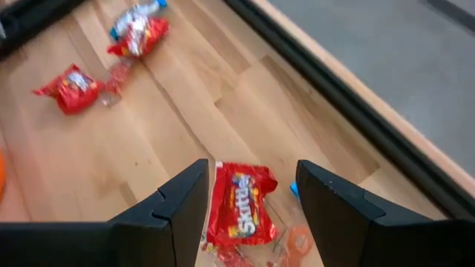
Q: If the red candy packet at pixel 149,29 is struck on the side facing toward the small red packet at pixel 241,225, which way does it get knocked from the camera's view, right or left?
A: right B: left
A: B
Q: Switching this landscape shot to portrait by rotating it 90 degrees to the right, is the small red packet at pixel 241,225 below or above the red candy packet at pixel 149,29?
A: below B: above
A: A
